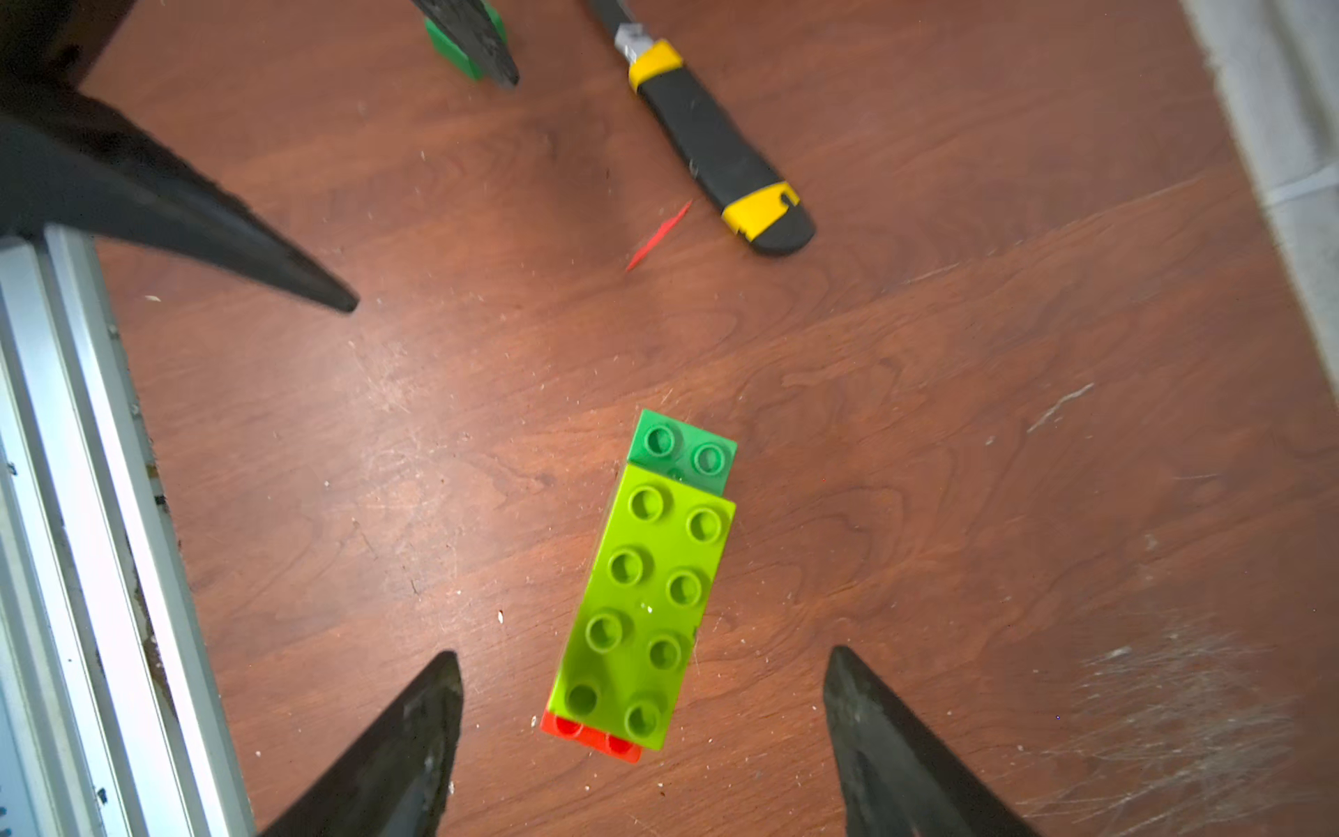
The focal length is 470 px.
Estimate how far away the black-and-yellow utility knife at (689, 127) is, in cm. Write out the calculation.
Real span ≈ 3.6 cm
Edges: (671, 143), (718, 104)
Span in pixels = √((718 - 671)² + (143 - 104)²) = 61 px
Depth = focal length · real span / span in pixels = 470 · 3.6 / 61 = 27.7 cm
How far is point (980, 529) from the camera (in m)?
0.287
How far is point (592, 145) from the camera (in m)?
0.282
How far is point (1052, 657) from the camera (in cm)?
28.7
